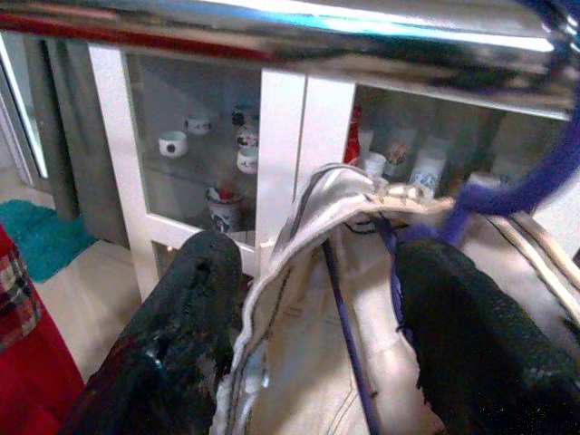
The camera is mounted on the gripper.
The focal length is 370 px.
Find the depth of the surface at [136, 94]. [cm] The distance between the lens and the surface at [136, 94] is 61.1 cm.
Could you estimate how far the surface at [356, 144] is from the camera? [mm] From the viewpoint of this photo, the surface at [356, 144] is 515 mm away.
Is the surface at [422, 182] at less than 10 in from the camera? no
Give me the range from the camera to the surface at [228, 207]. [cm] From the lens, the surface at [228, 207] is about 83.9 cm away.
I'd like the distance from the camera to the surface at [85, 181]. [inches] The surface at [85, 181] appears at a camera distance of 42.1 in.
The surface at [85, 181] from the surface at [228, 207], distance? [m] The surface at [228, 207] lies at a distance from the surface at [85, 181] of about 0.519 m.
